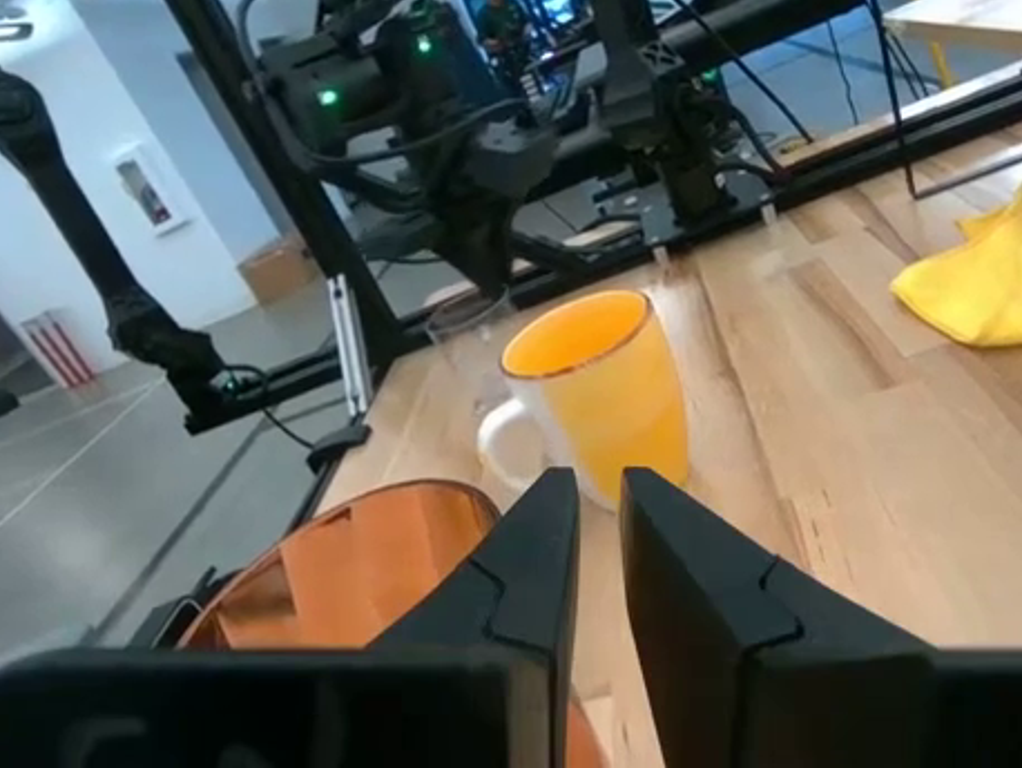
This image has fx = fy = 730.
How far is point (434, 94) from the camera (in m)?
0.492
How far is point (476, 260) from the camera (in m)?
0.554
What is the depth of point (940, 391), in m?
0.383
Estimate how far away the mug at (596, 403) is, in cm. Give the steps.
True span ≈ 10.8 cm
Opposite edges: (479, 442), (676, 377)
Span in the image = √((676 - 479)² + (442 - 377)²) = 207 px
Distance = focal length · true span / span in the image = 730 · 10.8 / 207 = 38.1 cm
